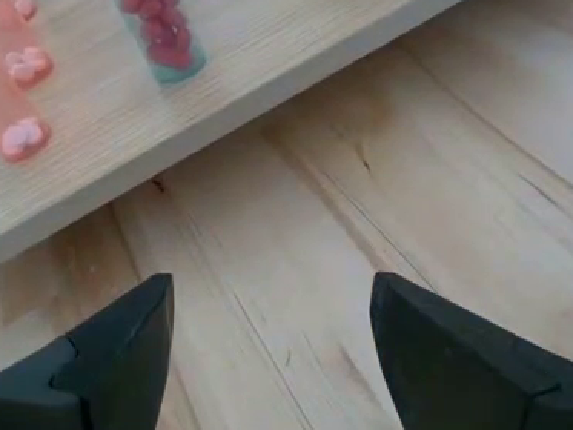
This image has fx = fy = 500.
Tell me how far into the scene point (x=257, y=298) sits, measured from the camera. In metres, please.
About 0.180 m
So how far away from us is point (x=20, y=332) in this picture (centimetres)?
About 19.2 cm
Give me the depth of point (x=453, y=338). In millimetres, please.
About 77 mm
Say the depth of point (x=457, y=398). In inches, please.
About 3.0 in
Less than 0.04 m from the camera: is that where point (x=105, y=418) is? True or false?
False
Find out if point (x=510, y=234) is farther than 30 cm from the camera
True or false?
False
